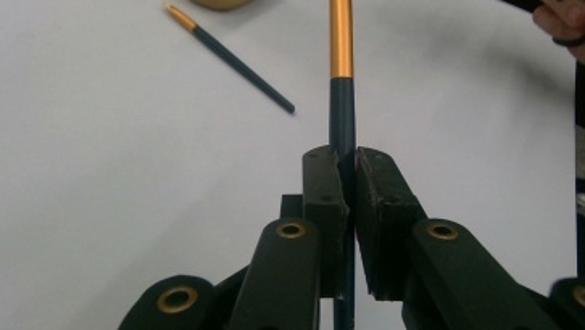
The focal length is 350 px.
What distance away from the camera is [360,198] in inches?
3.73

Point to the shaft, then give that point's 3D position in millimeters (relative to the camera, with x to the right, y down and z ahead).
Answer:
[342, 118], at (15, -14, 104)

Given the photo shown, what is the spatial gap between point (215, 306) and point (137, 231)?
124 mm

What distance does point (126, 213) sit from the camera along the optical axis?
174 mm

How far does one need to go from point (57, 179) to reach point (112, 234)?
4.4 centimetres

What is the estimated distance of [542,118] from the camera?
0.284 m

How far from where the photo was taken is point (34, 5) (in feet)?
0.871

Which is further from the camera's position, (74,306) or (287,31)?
(287,31)

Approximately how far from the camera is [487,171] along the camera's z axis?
23.5 cm

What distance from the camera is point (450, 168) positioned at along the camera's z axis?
0.231 meters

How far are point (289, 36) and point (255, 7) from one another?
5.0 centimetres

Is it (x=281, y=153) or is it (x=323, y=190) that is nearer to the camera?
(x=323, y=190)

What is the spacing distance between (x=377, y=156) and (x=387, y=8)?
318 millimetres

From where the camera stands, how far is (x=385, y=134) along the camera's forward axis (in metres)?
0.241

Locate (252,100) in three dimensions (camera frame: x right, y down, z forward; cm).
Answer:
(-2.7, -4.4, 23.9)

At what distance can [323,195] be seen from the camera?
8.1cm

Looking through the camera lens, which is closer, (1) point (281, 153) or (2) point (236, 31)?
(1) point (281, 153)

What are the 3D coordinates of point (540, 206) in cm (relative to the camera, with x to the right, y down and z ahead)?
(16.4, 2.8, 22.2)
